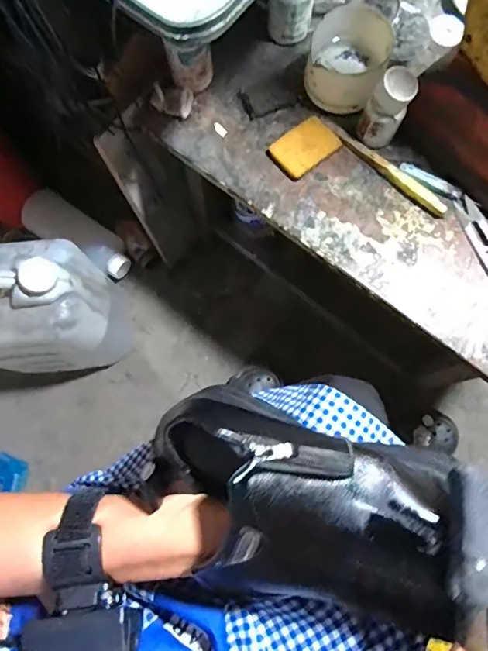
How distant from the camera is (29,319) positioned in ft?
1.916

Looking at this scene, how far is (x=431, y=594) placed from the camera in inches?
10.52

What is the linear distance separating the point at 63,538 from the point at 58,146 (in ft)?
2.244

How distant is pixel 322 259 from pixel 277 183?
0.336 ft

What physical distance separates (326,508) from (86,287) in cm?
49.2

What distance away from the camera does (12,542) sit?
0.914 ft

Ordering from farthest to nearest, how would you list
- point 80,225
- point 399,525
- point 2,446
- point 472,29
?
point 80,225 > point 2,446 > point 472,29 > point 399,525

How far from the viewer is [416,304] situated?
472 millimetres

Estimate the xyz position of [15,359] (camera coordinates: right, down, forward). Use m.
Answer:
(-0.345, 0.051, 0.662)

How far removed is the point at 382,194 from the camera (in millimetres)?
500

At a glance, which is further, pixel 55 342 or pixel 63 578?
pixel 55 342

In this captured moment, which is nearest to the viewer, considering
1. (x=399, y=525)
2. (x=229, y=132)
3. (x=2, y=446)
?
(x=399, y=525)

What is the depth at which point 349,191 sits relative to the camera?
1.639ft

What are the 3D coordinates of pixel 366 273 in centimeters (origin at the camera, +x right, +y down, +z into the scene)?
(13.3, -5.6, 48.1)

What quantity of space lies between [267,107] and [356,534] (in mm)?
459

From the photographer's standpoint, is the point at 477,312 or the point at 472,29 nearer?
the point at 472,29

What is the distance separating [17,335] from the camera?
1.919 ft

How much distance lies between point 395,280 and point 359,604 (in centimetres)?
31.3

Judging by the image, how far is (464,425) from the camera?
2.756 feet

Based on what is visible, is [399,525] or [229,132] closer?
[399,525]

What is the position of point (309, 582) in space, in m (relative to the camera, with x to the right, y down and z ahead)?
(0.043, 0.168, 0.287)

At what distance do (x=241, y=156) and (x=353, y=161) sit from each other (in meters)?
0.130

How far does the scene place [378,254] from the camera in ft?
1.588
